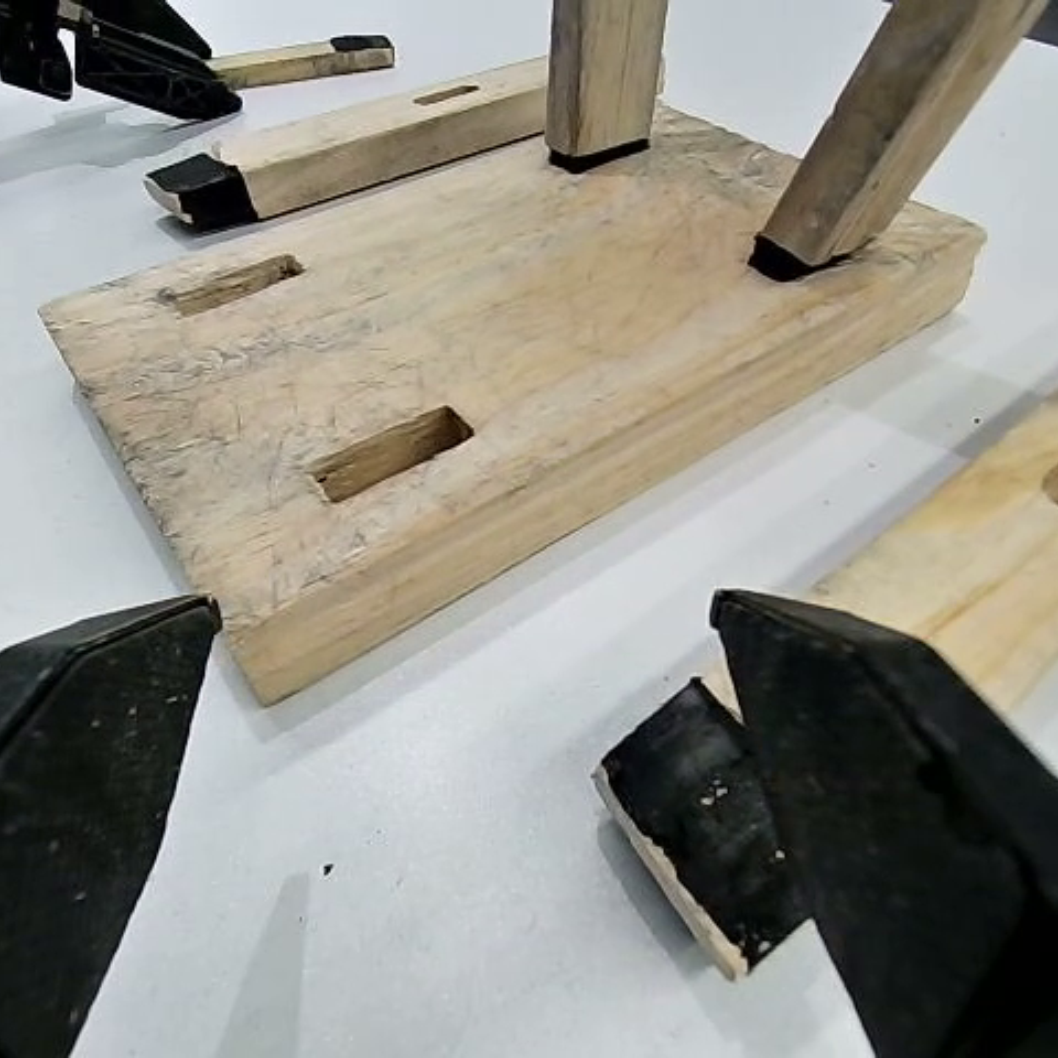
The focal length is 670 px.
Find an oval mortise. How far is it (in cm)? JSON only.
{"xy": [243, 281], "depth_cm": 20.5}
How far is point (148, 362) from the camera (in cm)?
17.9
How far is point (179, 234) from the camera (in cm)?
27.9
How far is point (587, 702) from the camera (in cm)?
13.9
